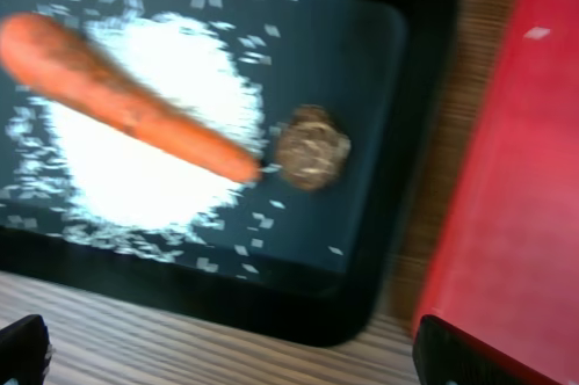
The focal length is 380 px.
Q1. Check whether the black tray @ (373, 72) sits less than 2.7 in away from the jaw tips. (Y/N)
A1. N

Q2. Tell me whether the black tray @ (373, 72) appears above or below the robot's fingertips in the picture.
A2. above

